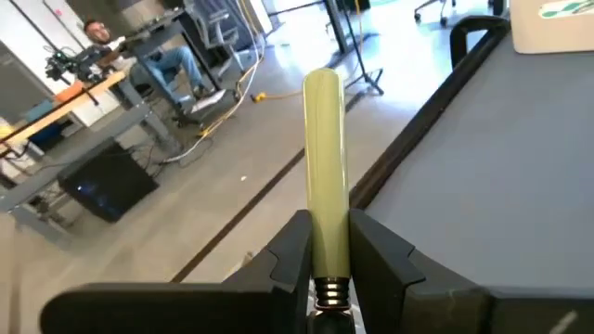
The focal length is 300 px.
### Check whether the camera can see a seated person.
Yes.

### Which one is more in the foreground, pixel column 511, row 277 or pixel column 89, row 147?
Pixel column 511, row 277.

